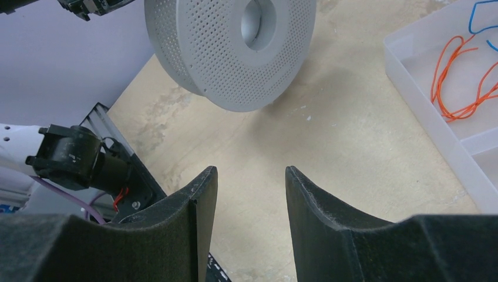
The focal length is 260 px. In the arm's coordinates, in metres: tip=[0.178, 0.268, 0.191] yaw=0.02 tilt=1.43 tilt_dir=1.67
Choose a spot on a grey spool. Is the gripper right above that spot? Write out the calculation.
Grey spool: pixel (231, 44)
Spot straight below the gripper: (327, 227)
Gap right in the image ≈ -0.033 m
Gap up in the image ≈ 0.149 m
Image right, in the arm's axes = (cos(yaw), sin(yaw)) = (cos(0.02), sin(0.02)) = (1.000, 0.020)
Image up, in the arm's axes = (-sin(yaw), cos(yaw)) = (-0.020, 1.000)
Move = gap right × image right + gap up × image up = -0.033 × (1.000, 0.020) + 0.149 × (-0.020, 1.000) = (-0.036, 0.148) m
Target = tip + move = (0.178, 0.268) + (-0.036, 0.148) = (0.142, 0.416) m
Distance to move = √((-0.036)² + 0.148²) = 0.152 m
Lined up (within 0.02 m)? 0.152 ≥ 0.02, so no
